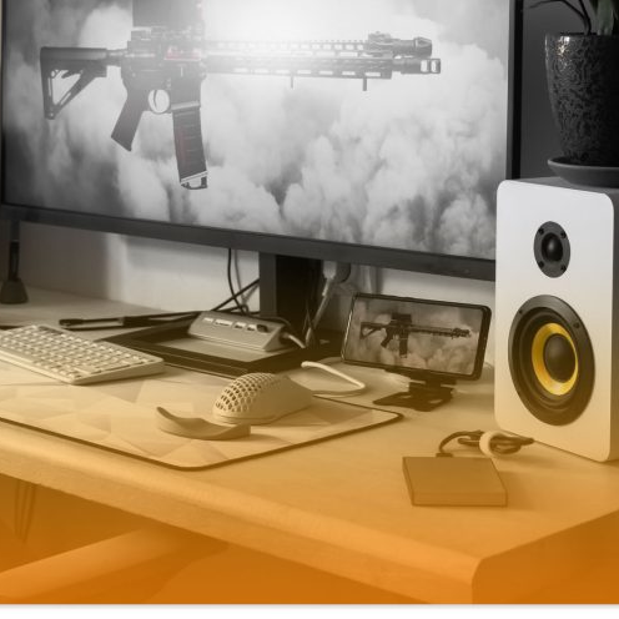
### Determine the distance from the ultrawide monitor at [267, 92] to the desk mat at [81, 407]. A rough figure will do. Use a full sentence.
Measured in 3D, the distance from the ultrawide monitor at [267, 92] to the desk mat at [81, 407] is 0.6 m.

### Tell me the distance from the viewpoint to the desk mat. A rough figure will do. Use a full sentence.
From the lens, the desk mat is about 2.8 m away.

